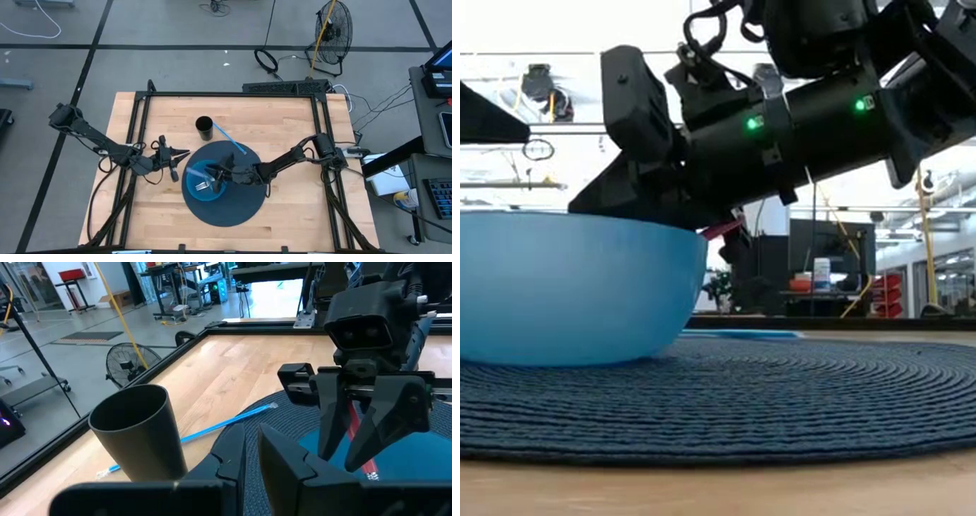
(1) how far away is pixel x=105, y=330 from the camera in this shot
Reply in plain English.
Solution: I'd estimate 15.2ft.
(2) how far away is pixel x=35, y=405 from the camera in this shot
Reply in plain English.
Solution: I'd estimate 7.8ft.
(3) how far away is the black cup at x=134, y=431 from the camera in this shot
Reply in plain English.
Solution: I'd estimate 0.6ft.
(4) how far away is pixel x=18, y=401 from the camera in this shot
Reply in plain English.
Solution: I'd estimate 7.8ft.
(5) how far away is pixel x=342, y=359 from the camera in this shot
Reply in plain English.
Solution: I'd estimate 0.7ft.
